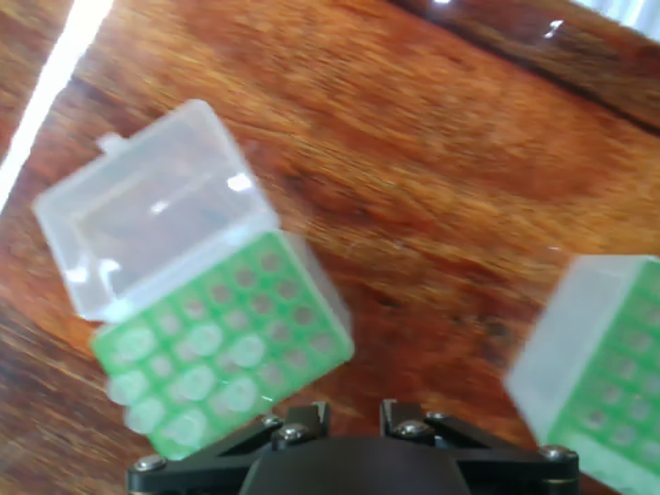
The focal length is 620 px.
(1) I'd like the distance from the camera to the surface at (x=387, y=370). Tell me briefly.
Solution: Somewhere near 48.3 centimetres.
(2) How far is the surface at (x=635, y=404) from me, looking through this camera? Tell me briefly.
Solution: I'd estimate 34.1 centimetres.
(3) Tell me if the surface at (x=652, y=154) is nearer to the camera than 83 centimetres. Yes or no?
Solution: Yes
(4) Depth reading at the surface at (x=290, y=373)? Tell me briefly.
Solution: Roughly 35.3 centimetres.
(5) Would you say the surface at (x=591, y=352) sits under 49 centimetres away from the camera? Yes or no?
Solution: Yes
